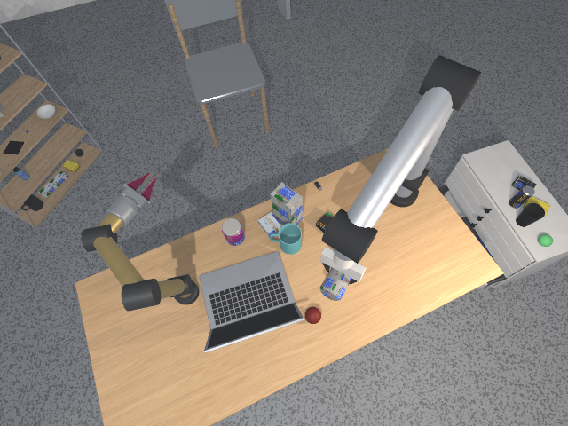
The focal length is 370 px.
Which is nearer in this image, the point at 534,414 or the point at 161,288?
the point at 161,288

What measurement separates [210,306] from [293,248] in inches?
13.99

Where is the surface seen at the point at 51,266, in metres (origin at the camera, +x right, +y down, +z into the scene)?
(-1.422, 0.329, 2.238)

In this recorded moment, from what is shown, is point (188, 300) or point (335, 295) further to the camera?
point (188, 300)

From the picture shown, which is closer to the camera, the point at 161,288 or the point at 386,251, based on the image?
the point at 161,288

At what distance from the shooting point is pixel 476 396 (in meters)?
1.81

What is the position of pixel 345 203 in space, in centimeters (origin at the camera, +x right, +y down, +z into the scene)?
(24.6, -3.7, 145.9)

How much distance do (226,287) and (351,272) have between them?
0.50 meters

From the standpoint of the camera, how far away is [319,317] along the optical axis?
3.997 ft

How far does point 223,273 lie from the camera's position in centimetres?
133.9

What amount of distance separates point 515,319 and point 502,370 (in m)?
0.29

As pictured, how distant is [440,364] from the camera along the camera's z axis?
1888 millimetres

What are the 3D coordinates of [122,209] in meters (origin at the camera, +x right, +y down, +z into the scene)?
(-0.465, -0.012, 1.055)

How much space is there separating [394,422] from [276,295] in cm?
104.3

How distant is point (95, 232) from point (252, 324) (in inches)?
21.32

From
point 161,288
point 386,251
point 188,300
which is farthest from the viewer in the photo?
point 386,251

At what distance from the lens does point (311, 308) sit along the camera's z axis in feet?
4.04

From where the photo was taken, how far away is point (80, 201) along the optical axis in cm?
244.3

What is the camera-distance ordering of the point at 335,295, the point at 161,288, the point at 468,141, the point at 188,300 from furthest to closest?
the point at 468,141, the point at 188,300, the point at 335,295, the point at 161,288

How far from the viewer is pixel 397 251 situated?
4.455 ft

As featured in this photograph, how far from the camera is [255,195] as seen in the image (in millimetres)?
2396

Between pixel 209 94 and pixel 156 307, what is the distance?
4.523ft

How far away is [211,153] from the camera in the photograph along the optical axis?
256.7 centimetres
